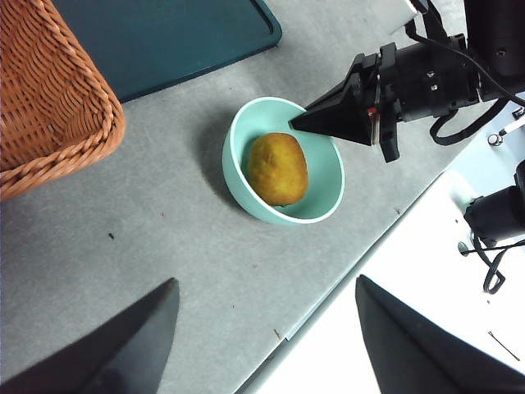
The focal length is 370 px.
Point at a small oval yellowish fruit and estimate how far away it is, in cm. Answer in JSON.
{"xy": [277, 171], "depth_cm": 32.6}
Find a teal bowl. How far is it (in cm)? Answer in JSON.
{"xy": [265, 115], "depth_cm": 35.4}
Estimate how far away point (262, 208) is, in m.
0.300
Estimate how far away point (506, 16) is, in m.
0.244
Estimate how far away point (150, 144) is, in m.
0.328
